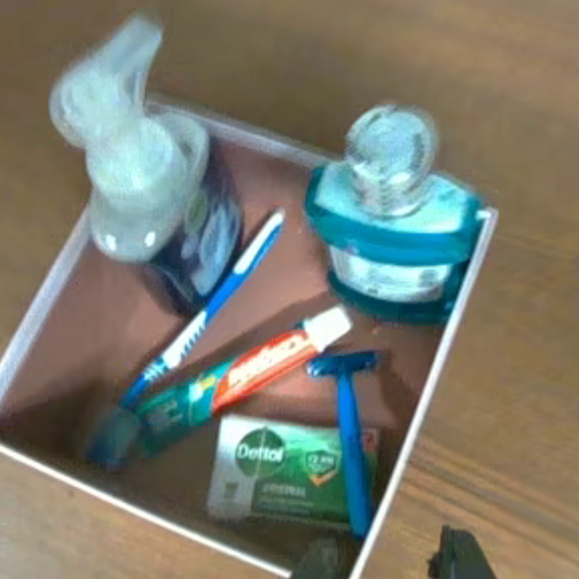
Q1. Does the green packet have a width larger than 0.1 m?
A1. No.

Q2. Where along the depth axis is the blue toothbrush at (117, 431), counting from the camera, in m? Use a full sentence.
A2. The range from the camera to the blue toothbrush at (117, 431) is 0.392 m.

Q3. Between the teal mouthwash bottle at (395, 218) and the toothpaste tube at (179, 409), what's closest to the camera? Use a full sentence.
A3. Weighing the teal mouthwash bottle at (395, 218) against the toothpaste tube at (179, 409) for camera distance, the nearer is the teal mouthwash bottle.

